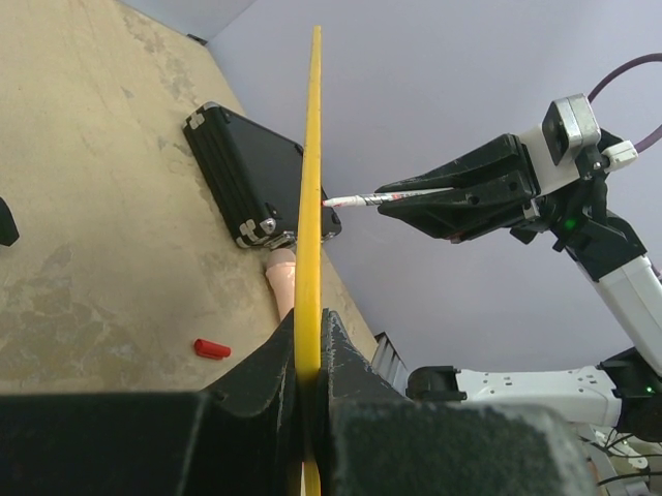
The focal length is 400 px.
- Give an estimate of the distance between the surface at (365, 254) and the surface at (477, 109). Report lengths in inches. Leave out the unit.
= 13.9
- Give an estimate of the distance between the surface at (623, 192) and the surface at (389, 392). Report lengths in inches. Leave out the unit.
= 31.6
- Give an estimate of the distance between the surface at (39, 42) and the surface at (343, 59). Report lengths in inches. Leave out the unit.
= 20.7
